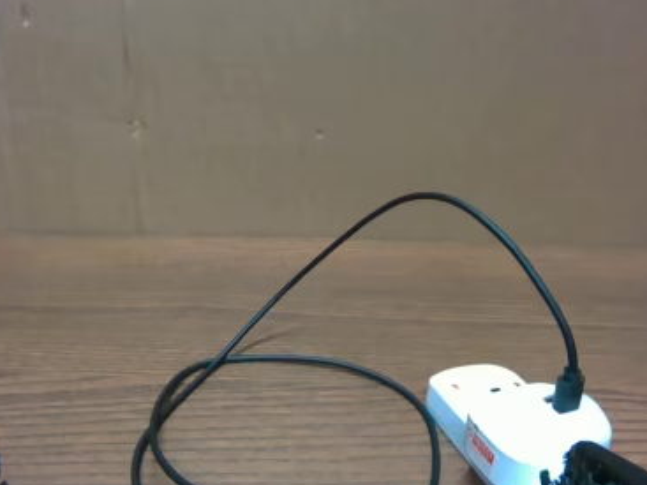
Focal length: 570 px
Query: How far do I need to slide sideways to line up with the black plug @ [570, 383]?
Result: right 0.142 meters
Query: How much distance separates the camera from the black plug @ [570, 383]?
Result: 0.286 meters
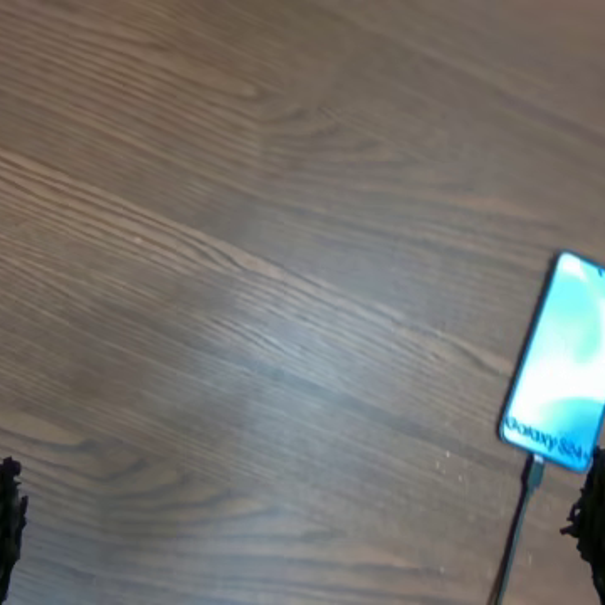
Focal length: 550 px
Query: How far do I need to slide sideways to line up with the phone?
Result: right 0.229 meters
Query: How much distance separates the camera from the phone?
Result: 0.422 meters
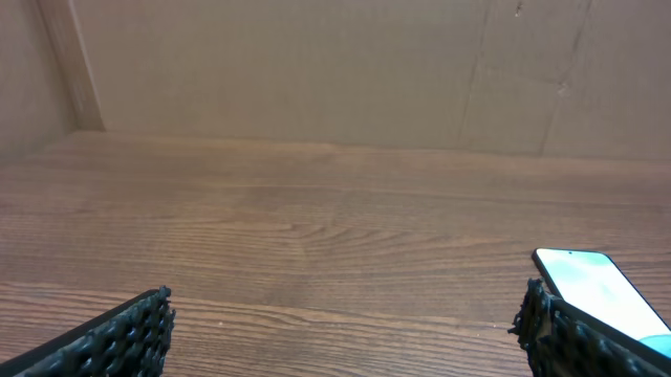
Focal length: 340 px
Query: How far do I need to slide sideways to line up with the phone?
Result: right 0.242 meters
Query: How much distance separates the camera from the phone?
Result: 0.327 meters
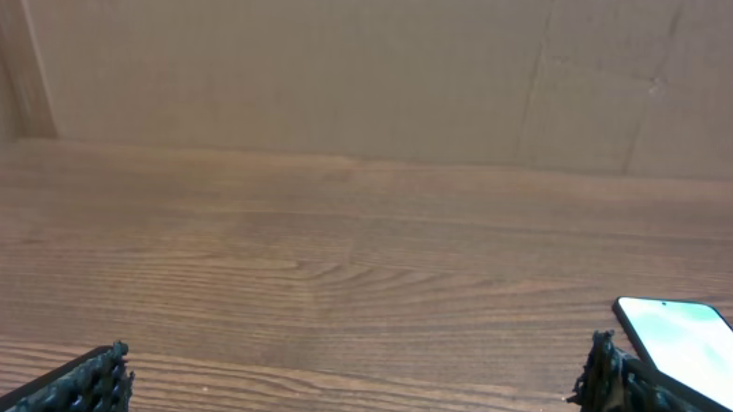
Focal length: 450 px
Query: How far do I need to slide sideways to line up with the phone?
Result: right 0.250 meters
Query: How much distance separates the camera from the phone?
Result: 0.322 meters
